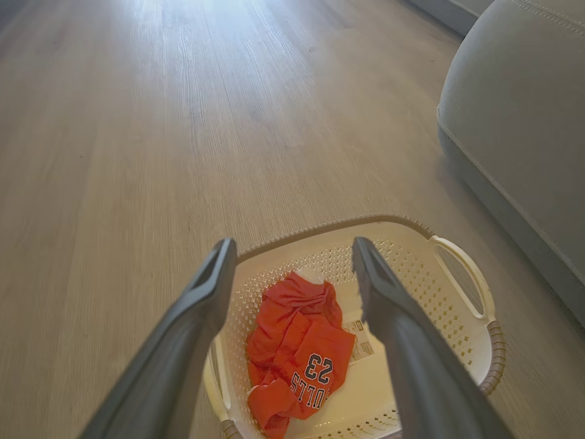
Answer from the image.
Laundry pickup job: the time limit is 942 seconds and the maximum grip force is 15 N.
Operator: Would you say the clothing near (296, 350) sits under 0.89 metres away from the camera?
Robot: Yep.
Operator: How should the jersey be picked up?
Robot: Pinch a fold and lift gently.
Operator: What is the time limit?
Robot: 942 seconds.
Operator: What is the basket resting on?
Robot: The basket is on the wood-look floor.
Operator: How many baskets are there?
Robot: One.
